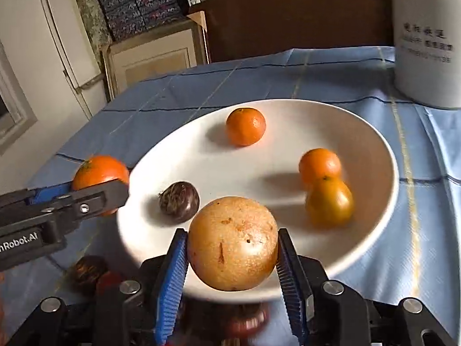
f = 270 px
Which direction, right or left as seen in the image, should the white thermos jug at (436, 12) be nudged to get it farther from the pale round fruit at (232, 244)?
Right
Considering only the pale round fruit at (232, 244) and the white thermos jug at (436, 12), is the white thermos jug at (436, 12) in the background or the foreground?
The background
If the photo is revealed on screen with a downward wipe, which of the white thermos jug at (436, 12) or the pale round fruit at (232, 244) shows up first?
The white thermos jug
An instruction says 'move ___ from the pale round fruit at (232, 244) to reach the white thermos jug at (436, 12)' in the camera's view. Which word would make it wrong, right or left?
Left
